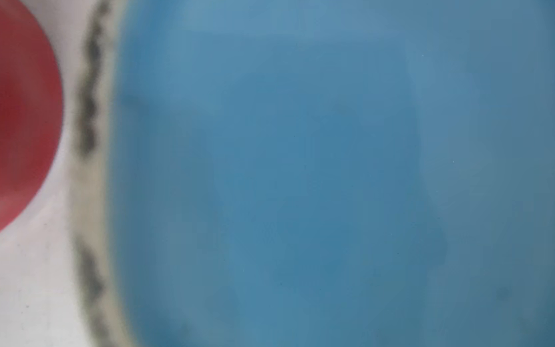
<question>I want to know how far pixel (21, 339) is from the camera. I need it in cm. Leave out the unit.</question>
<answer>15.3</answer>
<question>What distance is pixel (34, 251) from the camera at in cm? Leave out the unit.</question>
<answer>15.3</answer>
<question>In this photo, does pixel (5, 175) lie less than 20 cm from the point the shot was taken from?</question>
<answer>Yes.</answer>
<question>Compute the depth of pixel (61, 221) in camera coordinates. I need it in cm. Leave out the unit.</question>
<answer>15.3</answer>
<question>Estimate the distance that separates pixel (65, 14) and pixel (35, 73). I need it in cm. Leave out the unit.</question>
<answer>2.5</answer>
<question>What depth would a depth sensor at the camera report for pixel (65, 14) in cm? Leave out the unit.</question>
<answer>15.4</answer>
